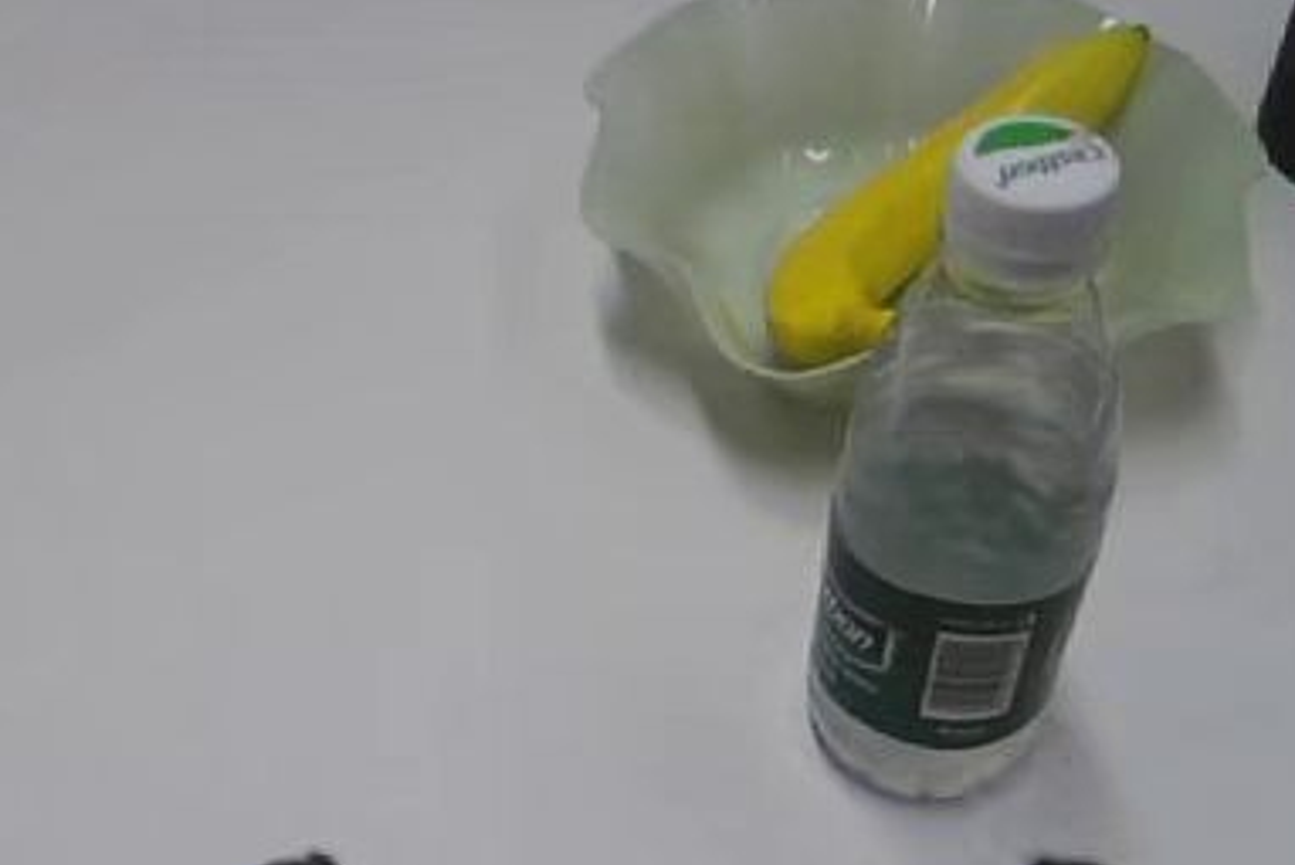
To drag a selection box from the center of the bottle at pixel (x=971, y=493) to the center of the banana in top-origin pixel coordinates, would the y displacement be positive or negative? negative
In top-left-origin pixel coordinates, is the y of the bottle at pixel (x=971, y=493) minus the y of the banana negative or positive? positive
